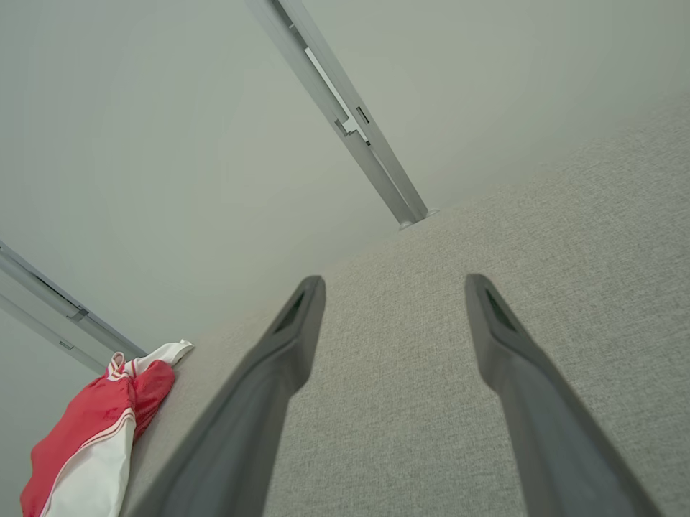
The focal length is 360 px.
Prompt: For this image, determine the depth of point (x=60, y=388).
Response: 1063 mm.

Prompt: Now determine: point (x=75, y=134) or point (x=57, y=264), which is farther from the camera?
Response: Point (x=57, y=264).

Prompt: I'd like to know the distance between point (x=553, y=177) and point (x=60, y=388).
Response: 1322 mm.

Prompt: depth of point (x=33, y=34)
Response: 731 mm.

